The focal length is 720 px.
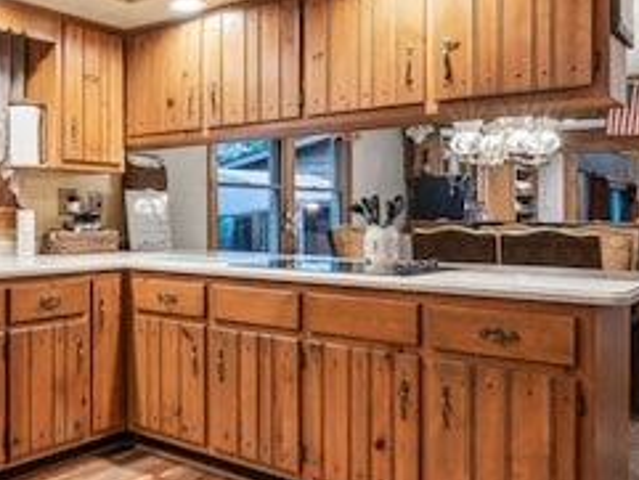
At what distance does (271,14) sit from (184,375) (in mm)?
1781

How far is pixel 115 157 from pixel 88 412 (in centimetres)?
147

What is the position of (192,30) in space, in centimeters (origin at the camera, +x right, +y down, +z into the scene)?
(-69, -112, 377)

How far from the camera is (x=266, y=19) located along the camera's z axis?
355 cm

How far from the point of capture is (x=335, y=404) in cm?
288

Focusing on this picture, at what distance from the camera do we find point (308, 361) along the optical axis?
2.93 meters

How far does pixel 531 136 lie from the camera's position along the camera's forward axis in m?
6.56

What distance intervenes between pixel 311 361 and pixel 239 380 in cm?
36

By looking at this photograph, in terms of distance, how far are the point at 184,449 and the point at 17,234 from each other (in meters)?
1.38

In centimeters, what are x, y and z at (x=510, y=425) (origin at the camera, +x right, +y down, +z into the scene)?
(56, 59, 258)

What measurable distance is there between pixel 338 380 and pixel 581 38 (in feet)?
4.91

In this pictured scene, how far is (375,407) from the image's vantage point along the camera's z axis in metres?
2.80

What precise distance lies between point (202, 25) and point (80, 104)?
0.78 meters

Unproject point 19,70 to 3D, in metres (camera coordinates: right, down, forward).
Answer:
(-1.57, -0.90, 3.51)

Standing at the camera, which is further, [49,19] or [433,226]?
[433,226]

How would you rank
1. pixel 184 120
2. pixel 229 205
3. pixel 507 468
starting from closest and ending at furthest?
pixel 507 468, pixel 184 120, pixel 229 205

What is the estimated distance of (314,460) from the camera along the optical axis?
294 centimetres

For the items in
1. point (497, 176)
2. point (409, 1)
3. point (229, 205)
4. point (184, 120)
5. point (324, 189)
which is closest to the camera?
point (409, 1)

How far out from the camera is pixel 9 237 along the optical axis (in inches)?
138

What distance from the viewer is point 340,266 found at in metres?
3.29

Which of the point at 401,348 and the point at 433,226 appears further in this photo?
the point at 433,226

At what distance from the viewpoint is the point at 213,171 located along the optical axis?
4.54 metres

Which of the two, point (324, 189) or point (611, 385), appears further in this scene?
point (324, 189)
